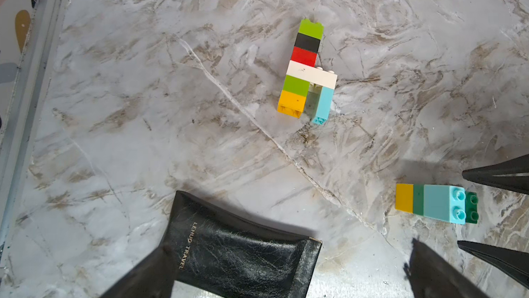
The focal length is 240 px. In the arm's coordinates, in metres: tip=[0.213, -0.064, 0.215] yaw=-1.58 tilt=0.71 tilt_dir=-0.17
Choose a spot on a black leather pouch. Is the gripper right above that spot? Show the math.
Black leather pouch: pixel (251, 263)
Spot straight below the gripper: (269, 205)
Offset right in the picture ≈ -0.019 m
Offset up in the picture ≈ -0.056 m
Picture right, in the arm's axes = (cos(yaw), sin(yaw)) = (cos(-1.58), sin(-1.58)) = (-0.009, -1.000)
Picture up, in the arm's axes = (-sin(yaw), cos(yaw)) = (1.000, -0.009)
Move = offset right · picture right + offset up · picture up = -0.019 · (-0.009, -1.000) + (-0.056) · (1.000, -0.009) = (-0.056, 0.020) m
Target = tip + move = (0.213, -0.064) + (-0.056, 0.020) = (0.157, -0.044) m
Distance to move = √((-0.056)² + 0.020²) = 0.059 m
Lined up (within 0.02 m)? 0.059 ≥ 0.02, so no
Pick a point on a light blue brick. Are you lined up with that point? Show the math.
Light blue brick: pixel (444, 198)
Spot straight below the gripper: (269, 205)
Offset right in the picture ≈ 0.176 m
Offset up in the picture ≈ 0.010 m
Picture right, in the arm's axes = (cos(yaw), sin(yaw)) = (cos(-1.58), sin(-1.58)) = (-0.009, -1.000)
Picture up, in the arm's axes = (-sin(yaw), cos(yaw)) = (1.000, -0.009)
Move = offset right · picture right + offset up · picture up = 0.176 · (-0.009, -1.000) + 0.010 · (1.000, -0.009) = (0.008, -0.176) m
Target = tip + move = (0.213, -0.064) + (0.008, -0.176) = (0.221, -0.240) m
Distance to move = √(0.008² + (-0.176)²) = 0.176 m
Lined up (within 0.02 m)? 0.176 ≥ 0.02, so no
